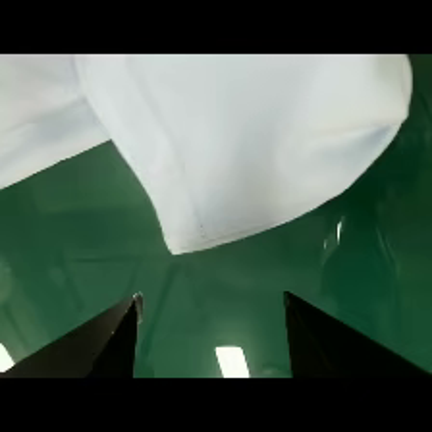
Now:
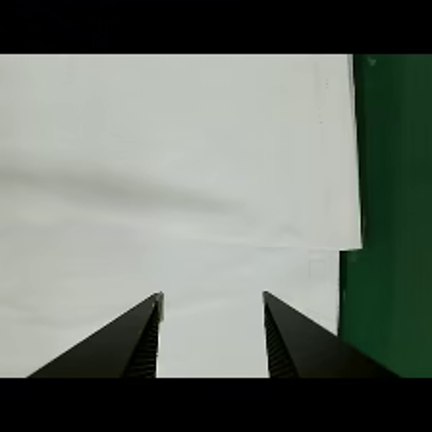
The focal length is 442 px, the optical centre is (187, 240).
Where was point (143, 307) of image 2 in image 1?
on the gripper
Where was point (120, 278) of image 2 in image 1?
out of view
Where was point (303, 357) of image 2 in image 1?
on the gripper
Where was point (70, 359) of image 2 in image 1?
on the gripper
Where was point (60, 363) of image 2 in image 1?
on the gripper
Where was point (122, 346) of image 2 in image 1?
on the gripper
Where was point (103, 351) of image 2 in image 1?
on the gripper
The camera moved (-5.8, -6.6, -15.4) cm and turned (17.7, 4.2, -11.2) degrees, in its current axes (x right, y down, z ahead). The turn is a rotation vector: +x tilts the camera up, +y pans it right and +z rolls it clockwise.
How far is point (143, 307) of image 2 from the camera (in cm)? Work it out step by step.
Same point in image 1: it moves with the camera, so can't triangulate
Estimated depth ≈ 15.2 cm
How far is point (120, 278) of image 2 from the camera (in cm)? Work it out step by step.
Same point in image 1: out of view, so can't triangulate
Estimated depth ≈ 36.8 cm
